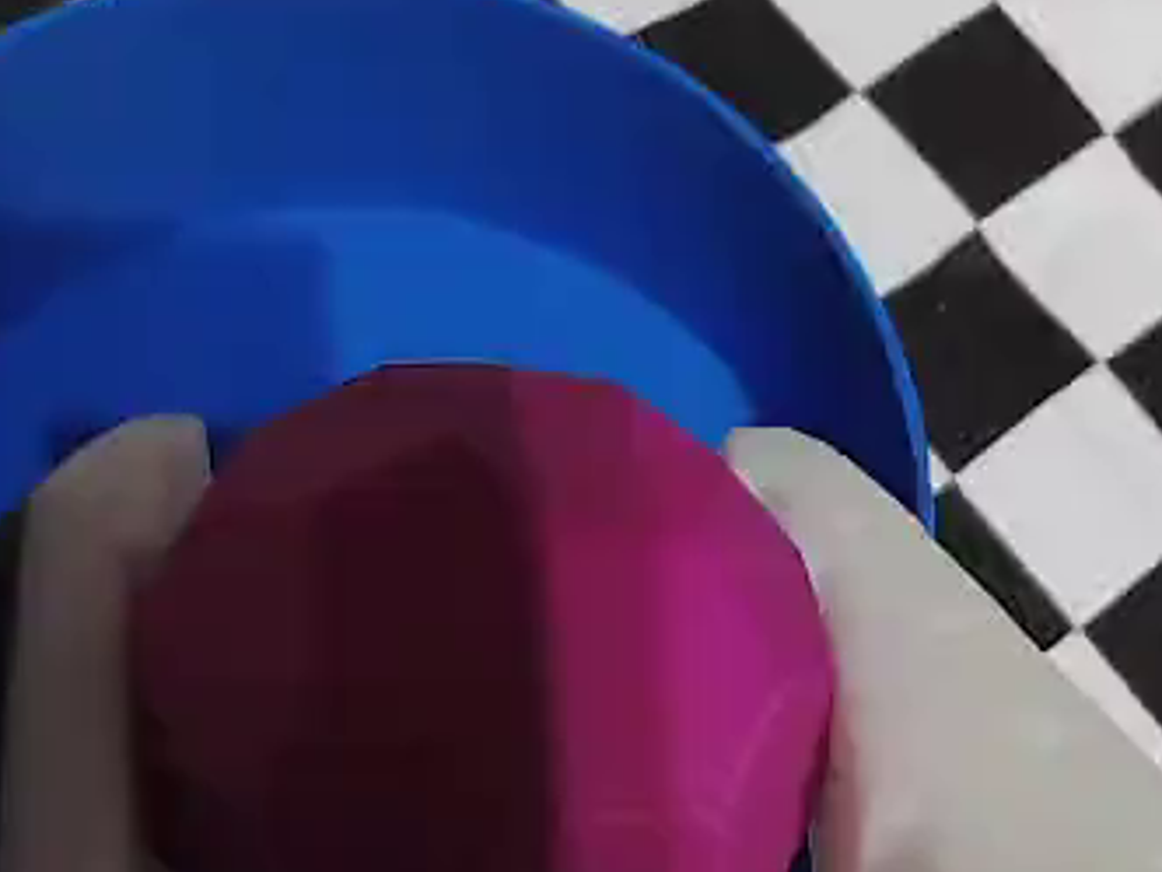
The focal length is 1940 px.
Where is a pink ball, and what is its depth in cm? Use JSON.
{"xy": [488, 667], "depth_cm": 8.5}
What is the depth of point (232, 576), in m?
0.09
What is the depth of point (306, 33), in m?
0.18
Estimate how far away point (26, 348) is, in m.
0.20
